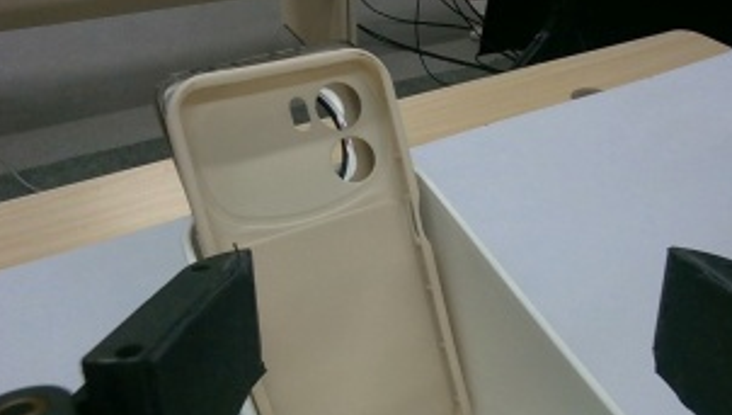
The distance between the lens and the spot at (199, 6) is 237 centimeters.
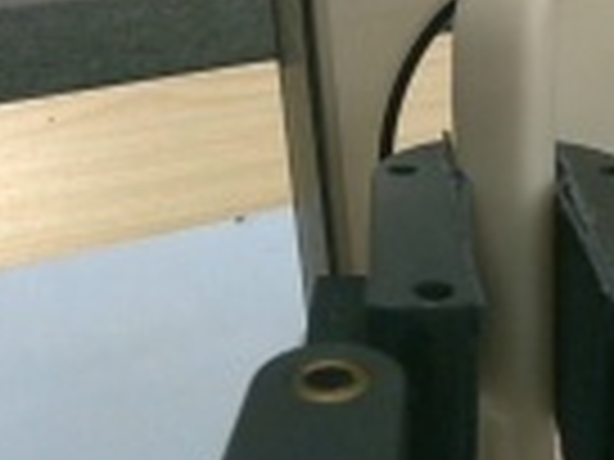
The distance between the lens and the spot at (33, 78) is 145 centimeters.
